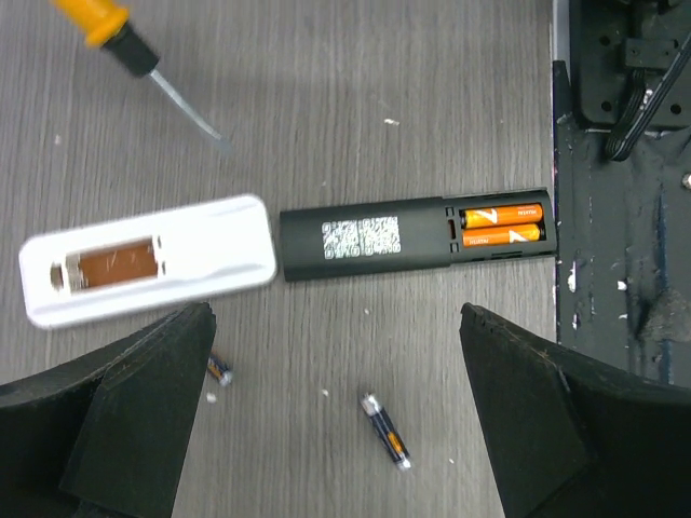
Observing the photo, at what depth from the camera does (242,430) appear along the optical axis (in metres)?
0.227

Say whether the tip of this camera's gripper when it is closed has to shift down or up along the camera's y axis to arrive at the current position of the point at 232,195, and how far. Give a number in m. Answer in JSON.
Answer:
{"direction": "up", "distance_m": 0.055}

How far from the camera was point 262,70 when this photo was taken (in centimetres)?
24.9

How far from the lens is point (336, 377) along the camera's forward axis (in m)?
0.231

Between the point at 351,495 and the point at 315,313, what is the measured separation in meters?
0.099

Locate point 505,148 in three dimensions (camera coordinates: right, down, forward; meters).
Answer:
(0.093, -0.066, 0.247)

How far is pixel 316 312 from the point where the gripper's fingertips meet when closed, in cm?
8.7

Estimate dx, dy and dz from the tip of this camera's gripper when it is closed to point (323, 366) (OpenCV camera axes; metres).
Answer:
(-0.009, 0.039, 0.082)

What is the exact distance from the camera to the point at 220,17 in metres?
0.252

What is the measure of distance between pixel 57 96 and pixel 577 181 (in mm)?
307

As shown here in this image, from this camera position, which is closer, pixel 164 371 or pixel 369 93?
pixel 164 371

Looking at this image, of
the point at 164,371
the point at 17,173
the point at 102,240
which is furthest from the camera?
the point at 17,173

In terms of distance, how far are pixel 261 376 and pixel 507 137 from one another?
0.642 feet

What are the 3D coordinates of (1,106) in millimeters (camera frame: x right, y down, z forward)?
(-200, -90, 243)

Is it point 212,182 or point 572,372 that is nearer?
point 572,372

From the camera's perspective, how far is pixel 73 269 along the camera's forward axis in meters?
0.216

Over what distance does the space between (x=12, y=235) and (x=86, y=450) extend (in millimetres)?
219

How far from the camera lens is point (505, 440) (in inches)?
4.33

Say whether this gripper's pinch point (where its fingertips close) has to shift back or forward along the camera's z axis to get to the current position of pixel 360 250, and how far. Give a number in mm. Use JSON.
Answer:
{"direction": "forward", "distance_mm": 74}

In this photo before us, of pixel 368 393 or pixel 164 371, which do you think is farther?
pixel 368 393

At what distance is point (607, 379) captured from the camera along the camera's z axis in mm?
80

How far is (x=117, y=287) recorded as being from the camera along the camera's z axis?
0.704 ft

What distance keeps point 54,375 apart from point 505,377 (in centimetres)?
10.4

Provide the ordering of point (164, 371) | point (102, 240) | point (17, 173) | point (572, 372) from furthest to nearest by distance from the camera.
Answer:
1. point (17, 173)
2. point (102, 240)
3. point (164, 371)
4. point (572, 372)

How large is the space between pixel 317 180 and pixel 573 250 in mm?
151

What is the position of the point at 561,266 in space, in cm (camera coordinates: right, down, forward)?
(12.2, 0.3, 23.9)

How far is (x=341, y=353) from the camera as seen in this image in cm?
23.2
